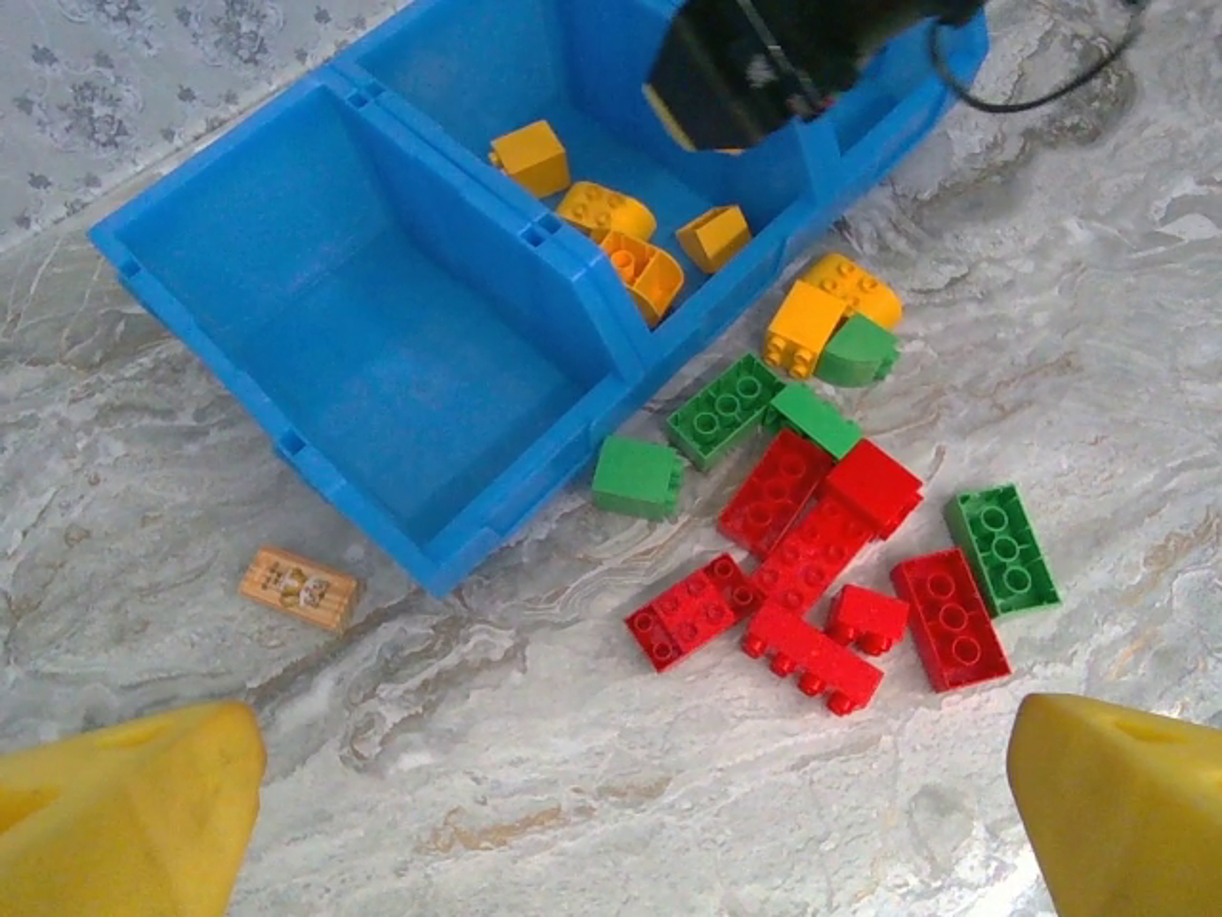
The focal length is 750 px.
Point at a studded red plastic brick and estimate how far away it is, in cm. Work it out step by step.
Location: (791, 469)
Edge pixels: (739, 543), (811, 442)
Apparent span = sqrt((811 - 739)^2 + (543 - 442)^2) = 124 px
Physical span ≈ 6.7 cm
Depth = focal length * physical span / apparent span = 750 * 6.7 / 124 = 40.5 cm
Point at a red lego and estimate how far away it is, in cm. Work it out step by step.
Location: (957, 640)
Edge pixels: (925, 557), (972, 682)
Apparent span = sqrt((972 - 925)^2 + (682 - 557)^2) = 134 px
Physical span ≈ 6.3 cm
Depth = focal length * physical span / apparent span = 750 * 6.3 / 134 = 35.3 cm
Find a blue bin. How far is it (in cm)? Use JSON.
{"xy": [434, 348], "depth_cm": 45.8}
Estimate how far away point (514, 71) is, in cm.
48.8
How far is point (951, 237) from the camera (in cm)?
47.1
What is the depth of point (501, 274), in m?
0.410
